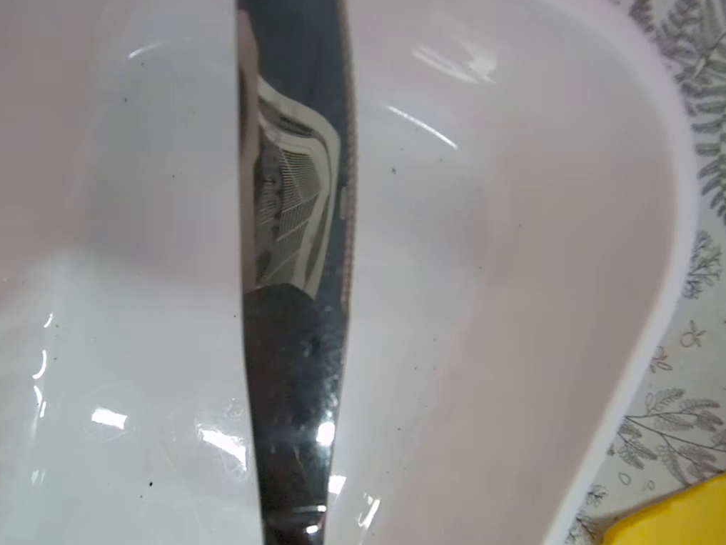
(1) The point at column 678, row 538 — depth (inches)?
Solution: about 8.5 inches
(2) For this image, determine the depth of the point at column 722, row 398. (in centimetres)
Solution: about 21.4 centimetres
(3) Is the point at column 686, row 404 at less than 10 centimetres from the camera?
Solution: no
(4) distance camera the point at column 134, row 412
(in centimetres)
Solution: about 15.4 centimetres
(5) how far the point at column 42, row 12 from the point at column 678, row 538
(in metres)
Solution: about 0.300 metres
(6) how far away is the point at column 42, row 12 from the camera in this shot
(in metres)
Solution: about 0.136 metres
